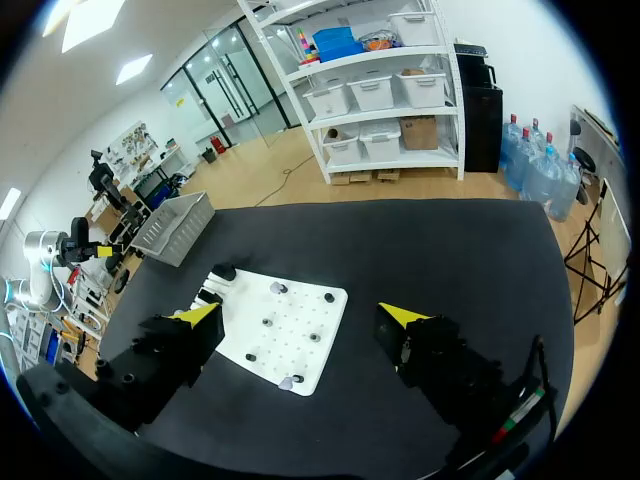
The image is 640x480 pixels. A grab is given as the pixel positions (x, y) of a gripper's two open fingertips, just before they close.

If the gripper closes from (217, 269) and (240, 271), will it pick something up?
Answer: Yes

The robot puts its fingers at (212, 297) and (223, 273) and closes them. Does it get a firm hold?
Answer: No

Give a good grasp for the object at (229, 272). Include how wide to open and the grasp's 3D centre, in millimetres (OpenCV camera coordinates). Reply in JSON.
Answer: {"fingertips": [[220, 287], [233, 261]], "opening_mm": 60, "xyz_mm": [-158, 81, 391]}

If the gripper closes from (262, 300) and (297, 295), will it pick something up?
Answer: No

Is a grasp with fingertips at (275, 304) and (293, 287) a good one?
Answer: No

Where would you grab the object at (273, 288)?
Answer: [[263, 293], [297, 287]]

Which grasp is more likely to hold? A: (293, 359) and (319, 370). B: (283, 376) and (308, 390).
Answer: B

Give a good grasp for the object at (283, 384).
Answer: [[276, 377], [315, 392]]

